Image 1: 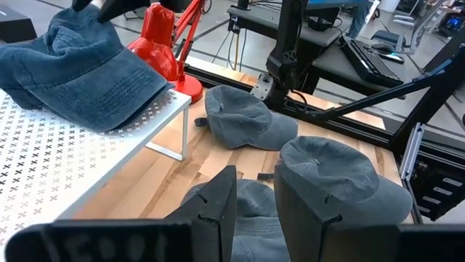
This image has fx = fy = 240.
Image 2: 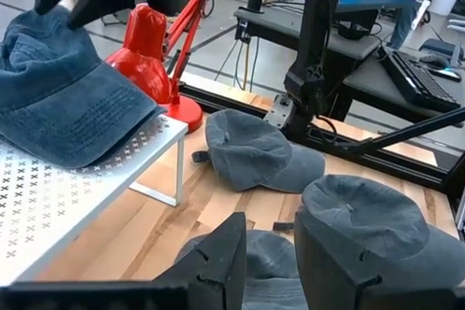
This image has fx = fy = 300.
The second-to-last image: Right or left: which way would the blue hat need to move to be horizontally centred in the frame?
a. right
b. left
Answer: a. right
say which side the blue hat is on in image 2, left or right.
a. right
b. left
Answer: b. left
